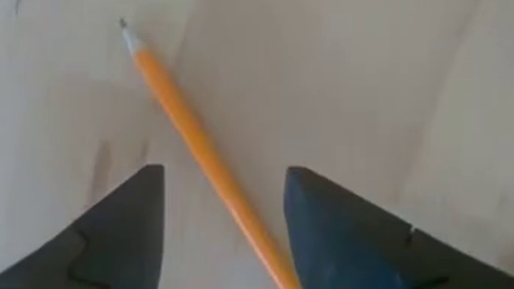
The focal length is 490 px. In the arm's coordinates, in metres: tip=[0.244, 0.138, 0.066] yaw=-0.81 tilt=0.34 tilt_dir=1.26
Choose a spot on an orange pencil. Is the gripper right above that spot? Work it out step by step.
Orange pencil: at (201, 163)
Where the gripper would land: (246, 156)
Gap right in the image ≈ -0.015 m
Gap up in the image ≈ -0.003 m
Image right, in the arm's axes = (cos(yaw), sin(yaw)) = (cos(-0.81), sin(-0.81)) = (0.689, -0.724)
Image up, in the arm's axes = (-sin(yaw), cos(yaw)) = (0.724, 0.689)
Move = gap right · image right + gap up · image up = -0.015 · (0.689, -0.724) + (-0.003) · (0.724, 0.689) = (-0.013, 0.009) m
Target = tip + move = (0.244, 0.138) + (-0.013, 0.009) = (0.231, 0.147) m
Length of the move = √((-0.013)² + 0.009²) = 0.016 m
Lined up (within 0.02 m)? 0.016 < 0.02, so yes
